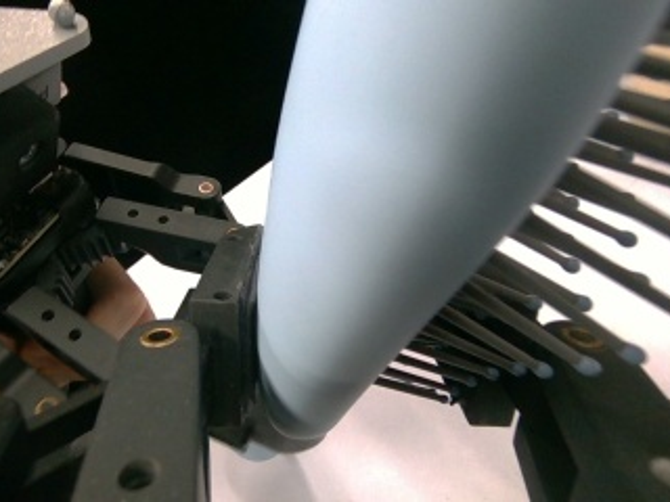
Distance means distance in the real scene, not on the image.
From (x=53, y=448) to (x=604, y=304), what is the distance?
8.46 inches

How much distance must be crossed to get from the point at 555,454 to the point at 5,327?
136 millimetres

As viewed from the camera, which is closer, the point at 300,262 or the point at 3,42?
the point at 300,262

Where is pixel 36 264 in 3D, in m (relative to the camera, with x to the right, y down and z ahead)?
(-0.090, 0.004, 0.131)

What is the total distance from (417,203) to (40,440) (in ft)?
0.198

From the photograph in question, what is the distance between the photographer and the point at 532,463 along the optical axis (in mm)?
71

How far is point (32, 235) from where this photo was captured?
0.130 metres

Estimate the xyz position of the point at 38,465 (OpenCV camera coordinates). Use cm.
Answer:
(-4.0, 2.9, 5.9)

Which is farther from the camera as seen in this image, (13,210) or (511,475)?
(511,475)

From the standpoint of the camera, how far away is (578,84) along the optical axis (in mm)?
40

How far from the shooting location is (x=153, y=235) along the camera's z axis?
0.147 meters

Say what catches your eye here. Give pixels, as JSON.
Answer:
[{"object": "bristles", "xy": [581, 300]}]

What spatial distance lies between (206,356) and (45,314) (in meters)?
0.070

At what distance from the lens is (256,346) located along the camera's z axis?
82 millimetres

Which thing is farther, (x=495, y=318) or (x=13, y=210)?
(x=13, y=210)

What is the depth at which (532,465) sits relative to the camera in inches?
2.80

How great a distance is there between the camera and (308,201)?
0.178 ft

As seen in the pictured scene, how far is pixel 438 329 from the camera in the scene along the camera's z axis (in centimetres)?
7.8
